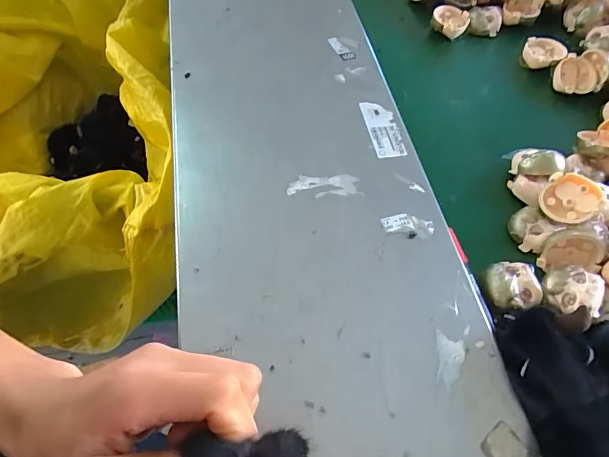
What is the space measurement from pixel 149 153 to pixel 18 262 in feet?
0.848

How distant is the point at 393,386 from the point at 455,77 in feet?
1.280

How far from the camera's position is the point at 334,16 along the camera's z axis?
55.9 cm

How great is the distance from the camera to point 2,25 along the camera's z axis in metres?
0.822

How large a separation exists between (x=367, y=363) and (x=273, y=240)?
5.02 inches

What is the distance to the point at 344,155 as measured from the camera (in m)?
0.420

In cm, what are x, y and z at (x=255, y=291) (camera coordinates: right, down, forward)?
(-3.9, 5.1, 33.9)

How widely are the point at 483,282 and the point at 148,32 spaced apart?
700 millimetres

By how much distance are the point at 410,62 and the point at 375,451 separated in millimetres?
451

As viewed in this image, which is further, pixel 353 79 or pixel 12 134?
pixel 12 134

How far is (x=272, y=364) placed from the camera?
312 millimetres

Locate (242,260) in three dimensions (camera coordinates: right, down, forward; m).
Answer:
(-0.052, 0.027, 0.354)

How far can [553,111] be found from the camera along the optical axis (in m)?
0.501

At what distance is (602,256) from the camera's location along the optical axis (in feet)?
1.208

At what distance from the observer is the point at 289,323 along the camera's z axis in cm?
32.9

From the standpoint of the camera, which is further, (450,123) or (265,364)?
(450,123)

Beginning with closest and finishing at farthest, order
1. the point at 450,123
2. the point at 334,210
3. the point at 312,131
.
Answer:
the point at 334,210
the point at 312,131
the point at 450,123

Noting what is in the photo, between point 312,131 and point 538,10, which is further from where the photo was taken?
point 538,10

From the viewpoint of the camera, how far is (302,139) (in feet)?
1.422

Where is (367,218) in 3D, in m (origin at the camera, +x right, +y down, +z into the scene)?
(0.058, -0.009, 0.381)

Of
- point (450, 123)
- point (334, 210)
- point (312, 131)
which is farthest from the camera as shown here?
point (450, 123)

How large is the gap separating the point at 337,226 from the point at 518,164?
0.696 feet

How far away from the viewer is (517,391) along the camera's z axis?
0.307 m
